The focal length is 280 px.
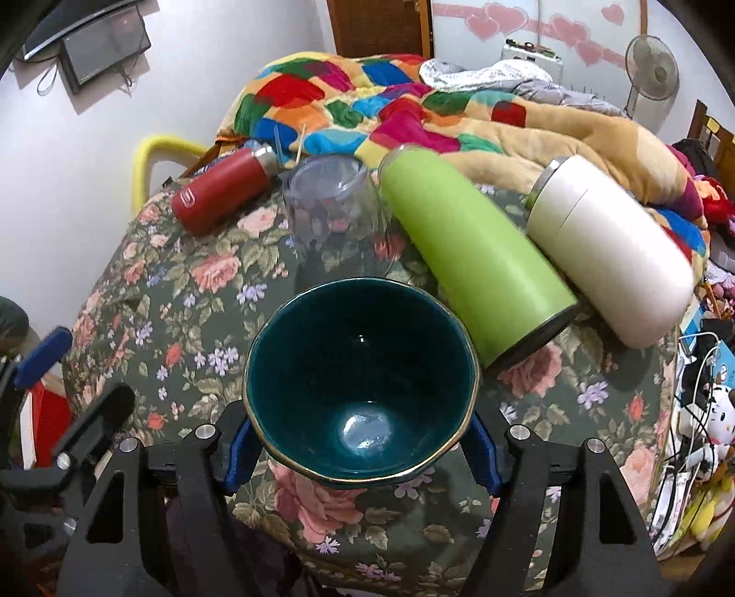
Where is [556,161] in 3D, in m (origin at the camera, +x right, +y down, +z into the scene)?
(0.144, -0.103, 0.149)

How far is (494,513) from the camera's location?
11.8 centimetres

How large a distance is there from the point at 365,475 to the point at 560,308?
0.372 ft

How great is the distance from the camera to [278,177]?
0.980ft

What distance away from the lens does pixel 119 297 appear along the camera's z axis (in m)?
0.312

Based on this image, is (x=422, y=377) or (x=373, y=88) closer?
(x=422, y=377)

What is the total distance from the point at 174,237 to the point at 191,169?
44.8 cm

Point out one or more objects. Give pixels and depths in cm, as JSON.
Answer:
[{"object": "dark teal cup", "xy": [363, 381], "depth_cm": 12.7}]

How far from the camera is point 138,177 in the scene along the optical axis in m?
0.841

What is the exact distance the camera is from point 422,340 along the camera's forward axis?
107 mm

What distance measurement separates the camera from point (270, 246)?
0.250 meters

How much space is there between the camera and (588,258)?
13.7cm

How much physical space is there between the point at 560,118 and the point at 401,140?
1.206 feet

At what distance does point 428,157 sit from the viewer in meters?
0.186

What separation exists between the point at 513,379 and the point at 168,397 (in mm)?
261

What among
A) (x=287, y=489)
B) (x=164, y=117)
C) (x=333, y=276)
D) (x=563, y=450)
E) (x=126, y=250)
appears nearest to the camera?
(x=563, y=450)

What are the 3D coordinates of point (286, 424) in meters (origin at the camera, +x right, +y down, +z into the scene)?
(-0.026, 0.044, 0.094)

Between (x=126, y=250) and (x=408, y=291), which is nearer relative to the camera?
(x=408, y=291)
